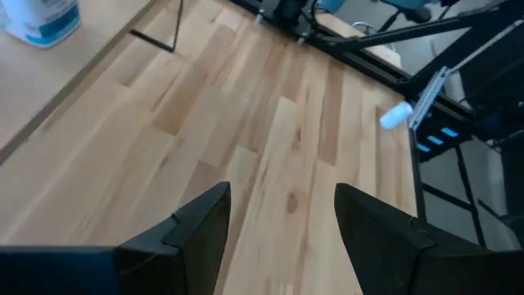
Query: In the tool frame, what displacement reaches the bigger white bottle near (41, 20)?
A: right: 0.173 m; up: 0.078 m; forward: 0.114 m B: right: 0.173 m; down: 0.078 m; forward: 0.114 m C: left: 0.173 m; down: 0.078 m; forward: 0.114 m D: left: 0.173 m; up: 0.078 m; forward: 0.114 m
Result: D
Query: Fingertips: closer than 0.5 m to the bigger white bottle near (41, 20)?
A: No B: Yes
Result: B
